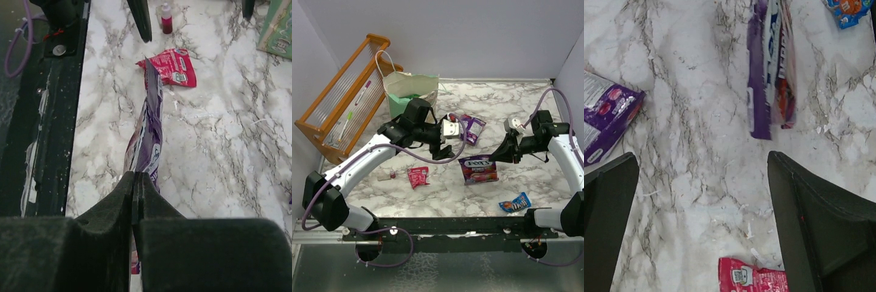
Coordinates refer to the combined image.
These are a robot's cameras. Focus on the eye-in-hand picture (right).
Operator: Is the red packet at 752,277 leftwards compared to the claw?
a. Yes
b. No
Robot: b.
